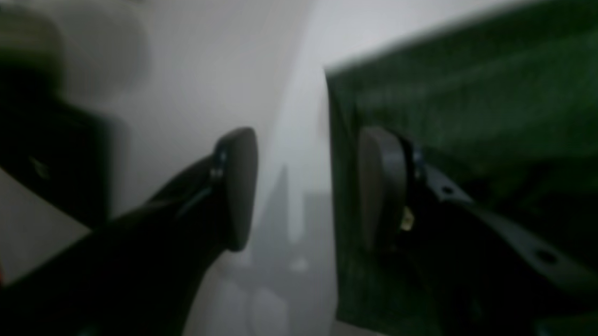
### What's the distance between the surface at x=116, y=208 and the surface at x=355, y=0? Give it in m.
0.333 metres.

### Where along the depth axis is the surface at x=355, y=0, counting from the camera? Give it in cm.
17.3 centimetres.

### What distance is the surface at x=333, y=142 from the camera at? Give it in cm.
19.3 centimetres.

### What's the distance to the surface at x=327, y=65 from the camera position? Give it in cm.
18.8 centimetres.

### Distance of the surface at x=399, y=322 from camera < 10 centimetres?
No.

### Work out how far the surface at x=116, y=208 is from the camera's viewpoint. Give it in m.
0.344 metres.

